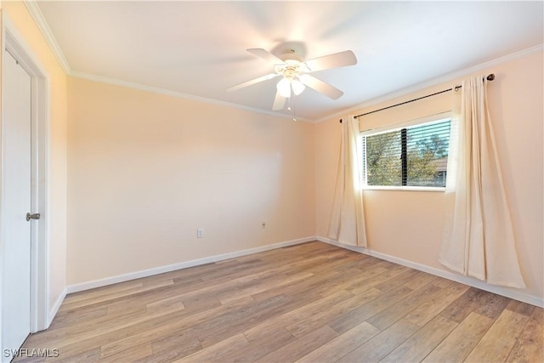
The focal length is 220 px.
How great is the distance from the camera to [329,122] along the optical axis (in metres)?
4.01

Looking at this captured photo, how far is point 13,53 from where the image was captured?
1407 mm

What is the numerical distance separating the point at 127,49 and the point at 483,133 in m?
3.49

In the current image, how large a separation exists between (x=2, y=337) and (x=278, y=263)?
7.99 ft

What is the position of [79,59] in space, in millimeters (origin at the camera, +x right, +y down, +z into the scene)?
(-1839, -1161, 2096)

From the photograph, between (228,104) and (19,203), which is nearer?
(19,203)

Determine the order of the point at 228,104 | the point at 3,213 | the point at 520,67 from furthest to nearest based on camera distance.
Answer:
the point at 228,104 → the point at 520,67 → the point at 3,213

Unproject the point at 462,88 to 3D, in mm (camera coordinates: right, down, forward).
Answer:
(2059, -1000, 2367)

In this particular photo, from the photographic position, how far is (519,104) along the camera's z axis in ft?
6.86

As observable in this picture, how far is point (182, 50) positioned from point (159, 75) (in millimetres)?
611

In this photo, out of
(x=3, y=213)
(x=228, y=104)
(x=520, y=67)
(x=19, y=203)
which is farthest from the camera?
(x=228, y=104)

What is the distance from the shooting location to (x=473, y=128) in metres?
2.26

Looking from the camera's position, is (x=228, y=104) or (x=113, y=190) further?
(x=228, y=104)

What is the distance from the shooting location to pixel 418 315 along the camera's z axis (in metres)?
1.86

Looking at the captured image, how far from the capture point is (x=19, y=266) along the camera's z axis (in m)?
1.50

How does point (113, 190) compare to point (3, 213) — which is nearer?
point (3, 213)

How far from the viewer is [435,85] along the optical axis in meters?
2.64

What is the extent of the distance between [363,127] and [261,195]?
194 cm

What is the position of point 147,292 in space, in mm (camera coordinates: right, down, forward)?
(-1294, 1157, 2279)

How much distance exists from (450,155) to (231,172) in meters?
2.76

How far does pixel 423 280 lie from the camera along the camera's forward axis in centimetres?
251

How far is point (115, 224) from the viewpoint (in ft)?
8.21

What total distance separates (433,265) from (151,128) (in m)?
3.84
